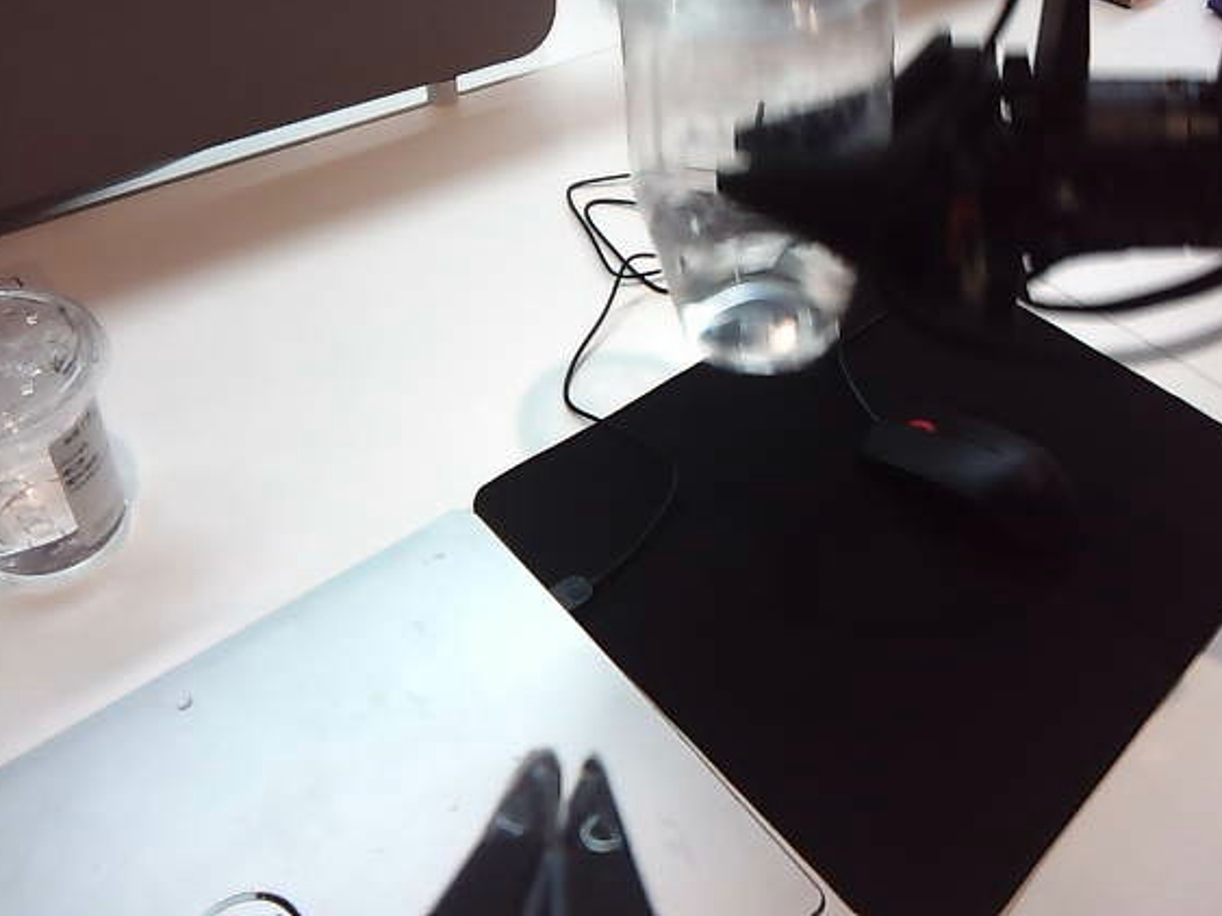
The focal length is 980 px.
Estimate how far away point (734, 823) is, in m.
0.37
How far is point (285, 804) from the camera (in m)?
0.36
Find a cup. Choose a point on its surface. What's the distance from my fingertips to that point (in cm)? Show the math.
Where the fingertips would meet: at (566, 792), depth ≈ 9.5 cm
Cup: at (40, 493), depth ≈ 39.8 cm
Forward = object depth - fingertip depth = 39.8 - 9.5 = 30.3 cm
Right of the fingertips ≈ -24.1 cm
Down from the fingertips ≈ 0.1 cm
Straight-line distance = sqrt(forward^2 + right^2 + down^2) = sqrt(30.3^2 + (-24.1)^2 + 0.1^2) = 38.7 cm
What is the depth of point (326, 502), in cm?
48.0
